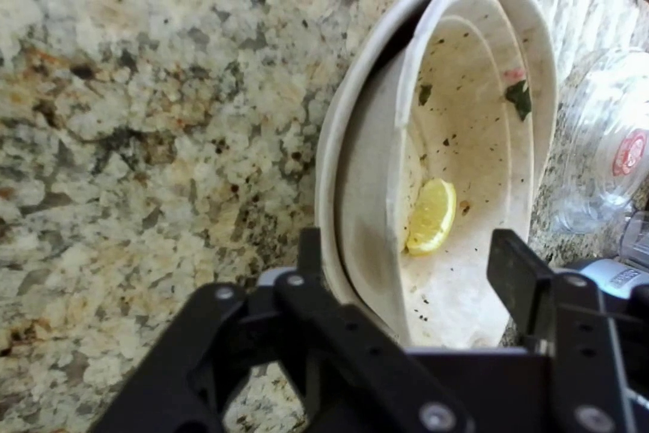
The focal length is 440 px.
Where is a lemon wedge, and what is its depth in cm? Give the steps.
Location: (432, 217)
Edge pixels: (418, 256), (445, 182)
Size in the image = √((445 - 418)² + (256 - 182)²) = 79 px
Actual size ≈ 5.6 cm
Distance from the camera = focal length · actual size / size in the image = 440 · 5.6 / 79 = 31.2 cm
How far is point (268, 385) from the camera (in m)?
0.295
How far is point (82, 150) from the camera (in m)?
0.183
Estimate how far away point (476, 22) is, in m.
0.260
